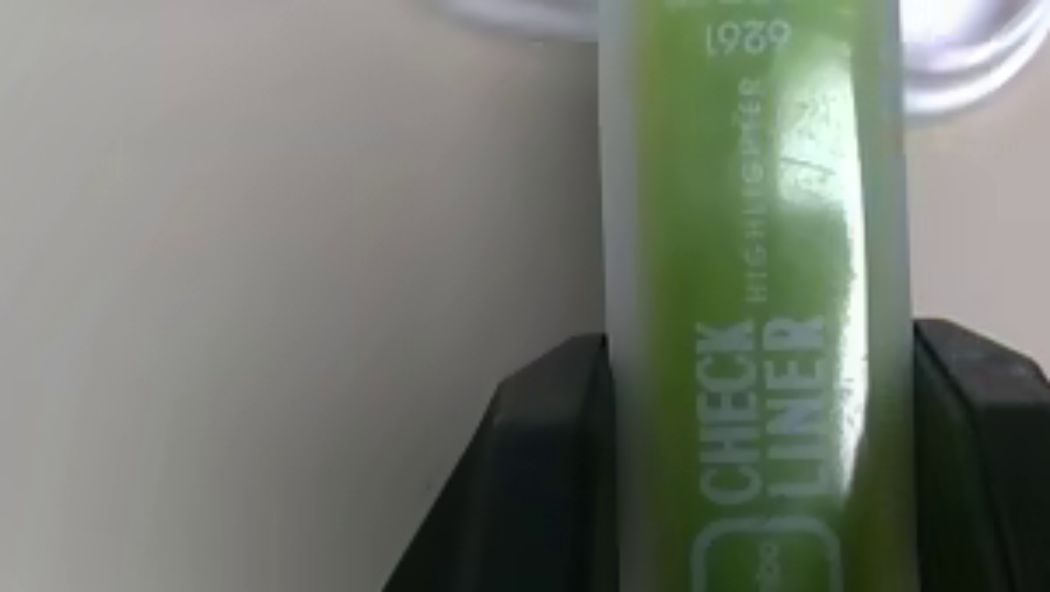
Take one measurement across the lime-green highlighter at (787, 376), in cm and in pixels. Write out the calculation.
True size ≈ 2.4 cm
Edge pixels: (618, 381), (908, 373)
Apparent size = √((908 − 618)² + (381 − 373)²) = 290 px
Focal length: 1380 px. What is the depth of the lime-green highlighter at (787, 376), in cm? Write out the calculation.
Depth = focal length × true size / apparent size = 1380 × 2.4 / 290 = 11.4 cm
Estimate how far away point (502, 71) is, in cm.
17.2
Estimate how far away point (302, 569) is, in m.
0.166
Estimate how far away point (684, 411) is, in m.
0.111
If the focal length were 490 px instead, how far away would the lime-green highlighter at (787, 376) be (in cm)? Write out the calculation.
Depth = focal length × true size / apparent size = 490 × 2.4 / 290 = 4.1 cm
